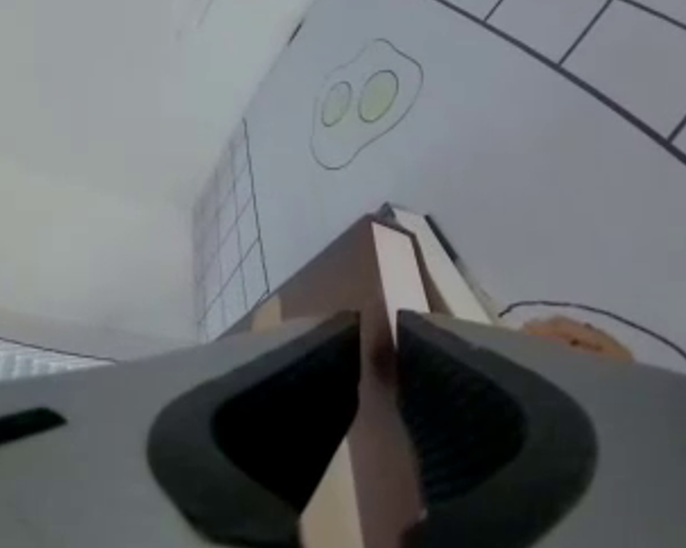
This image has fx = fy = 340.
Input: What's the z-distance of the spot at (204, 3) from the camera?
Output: The spot at (204, 3) has a depth from the camera of 35 cm.
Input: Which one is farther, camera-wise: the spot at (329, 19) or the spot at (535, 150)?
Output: Between the spot at (329, 19) and the spot at (535, 150), the more distant from the lens is the spot at (329, 19).
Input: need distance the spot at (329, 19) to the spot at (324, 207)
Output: The spot at (324, 207) lies at a distance from the spot at (329, 19) of about 24 cm.
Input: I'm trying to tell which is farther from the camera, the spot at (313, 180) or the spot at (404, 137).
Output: Of the spot at (313, 180) and the spot at (404, 137), the more remote from the camera is the spot at (313, 180).
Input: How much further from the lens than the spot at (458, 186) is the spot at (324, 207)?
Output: The front-to-back separation from the spot at (458, 186) back to the spot at (324, 207) is 11 cm.
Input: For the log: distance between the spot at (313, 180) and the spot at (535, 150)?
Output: The Euclidean distance from the spot at (313, 180) to the spot at (535, 150) measures 21 cm.
